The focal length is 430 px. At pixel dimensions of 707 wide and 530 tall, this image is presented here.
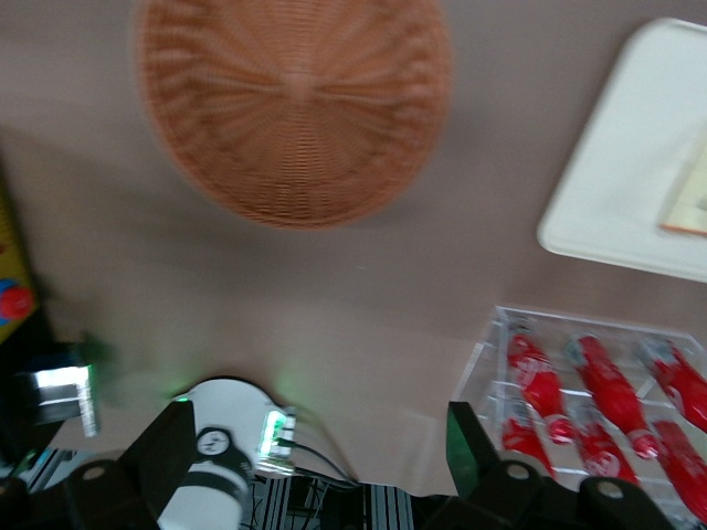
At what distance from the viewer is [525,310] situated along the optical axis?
0.616 m

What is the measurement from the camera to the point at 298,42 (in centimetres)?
42.5

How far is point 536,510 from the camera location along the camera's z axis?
96mm

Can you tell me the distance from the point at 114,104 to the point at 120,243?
0.180m

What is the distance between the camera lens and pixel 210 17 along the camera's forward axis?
16.19 inches

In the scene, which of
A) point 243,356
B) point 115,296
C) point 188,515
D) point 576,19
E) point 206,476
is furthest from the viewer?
point 243,356

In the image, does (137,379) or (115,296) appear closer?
(115,296)

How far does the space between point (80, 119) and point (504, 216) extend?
1.661ft

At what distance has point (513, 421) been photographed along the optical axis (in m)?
0.526

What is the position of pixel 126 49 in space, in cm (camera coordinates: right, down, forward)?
(-23.6, -22.7, 43.6)

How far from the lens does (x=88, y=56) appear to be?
44.0cm

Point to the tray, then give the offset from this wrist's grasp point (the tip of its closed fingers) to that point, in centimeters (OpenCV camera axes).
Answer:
(619, 166), offset (31.8, -17.4, 33.2)

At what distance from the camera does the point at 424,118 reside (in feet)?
1.398

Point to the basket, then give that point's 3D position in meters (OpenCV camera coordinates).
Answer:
(293, 105), at (-0.067, -0.177, 0.456)

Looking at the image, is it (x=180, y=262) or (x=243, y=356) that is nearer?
(x=180, y=262)

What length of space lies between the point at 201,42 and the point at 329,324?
387mm

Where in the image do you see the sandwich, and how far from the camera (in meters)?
(689,203), 0.520 meters

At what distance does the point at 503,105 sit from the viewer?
462 millimetres

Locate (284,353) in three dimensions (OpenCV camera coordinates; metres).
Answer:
(-0.112, 0.129, 0.664)

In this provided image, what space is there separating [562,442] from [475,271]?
0.229 m
